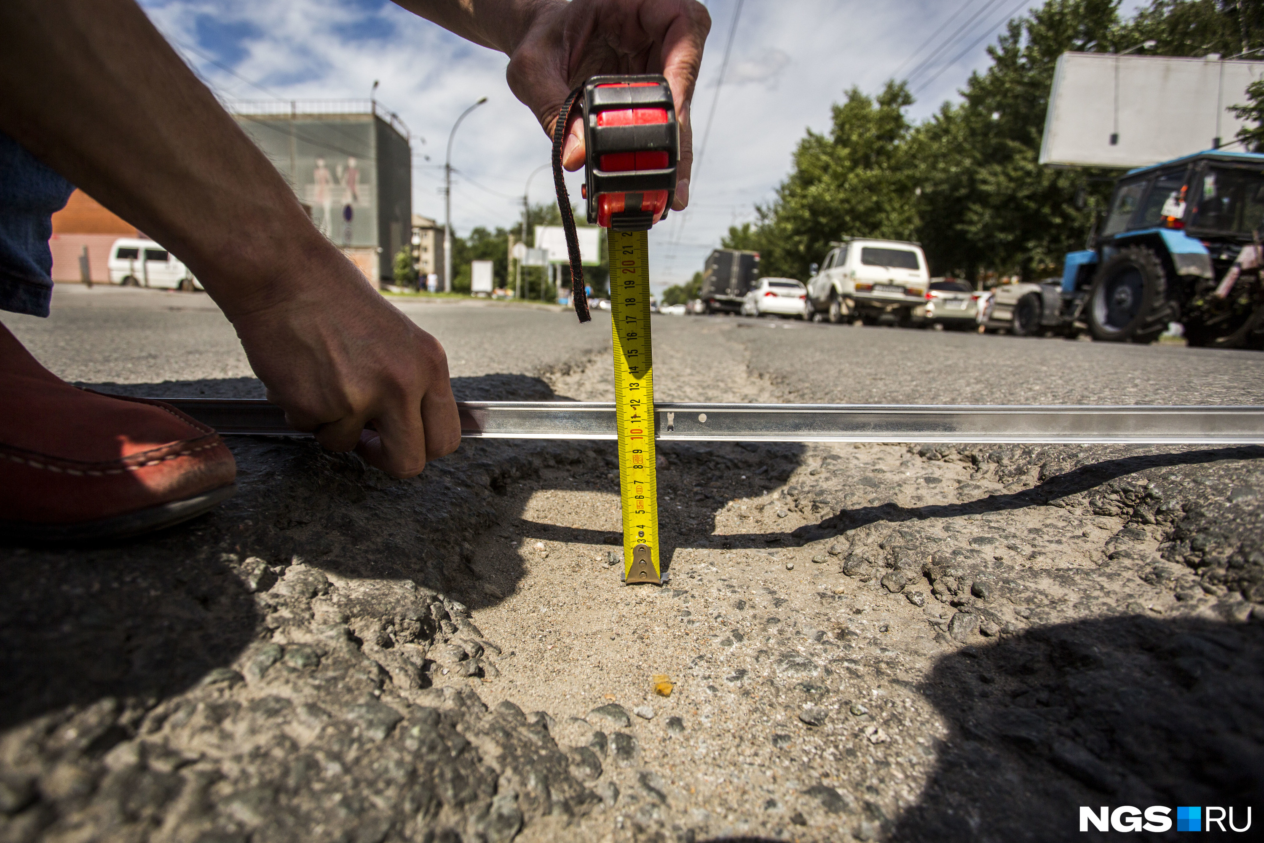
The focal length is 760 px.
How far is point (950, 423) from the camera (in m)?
0.481
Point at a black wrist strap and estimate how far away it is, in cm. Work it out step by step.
Position in the image: (568, 214)
Edge pixels: (570, 92), (580, 320)
Span in the image = sqrt((580 - 570)^2 + (320 - 92)^2) = 228 px
Physical span ≈ 13.6 cm
Distance = focal length * physical span / span in the image = 760 * 13.6 / 228 = 45.3 cm
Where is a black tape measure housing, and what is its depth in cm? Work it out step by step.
Position in the image: (630, 151)
Edge pixels: (630, 76), (630, 230)
Span in the image = 230 - 76 = 154 px
Physical span ≈ 7.9 cm
Distance = focal length * physical span / span in the image = 760 * 7.9 / 154 = 39.0 cm
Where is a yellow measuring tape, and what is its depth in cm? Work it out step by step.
Position in the image: (633, 402)
Edge pixels: (626, 233), (641, 581)
Span in the image = sqrt((641 - 626)^2 + (581 - 233)^2) = 348 px
Physical span ≈ 21.3 cm
Distance = focal length * physical span / span in the image = 760 * 21.3 / 348 = 46.5 cm
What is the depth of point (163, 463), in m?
0.307
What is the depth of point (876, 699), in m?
0.351
